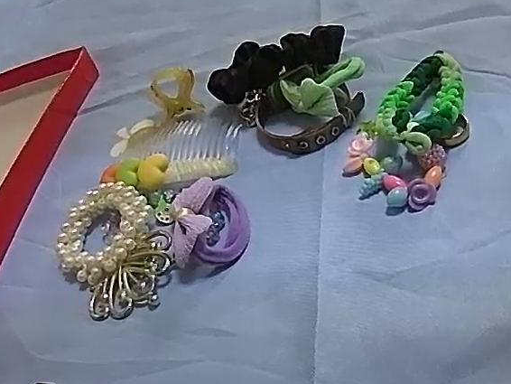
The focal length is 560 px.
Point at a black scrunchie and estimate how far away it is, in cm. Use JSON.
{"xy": [258, 66], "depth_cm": 30.6}
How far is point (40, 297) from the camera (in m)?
0.274
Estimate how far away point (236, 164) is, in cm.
30.3
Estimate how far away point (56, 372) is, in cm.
23.8
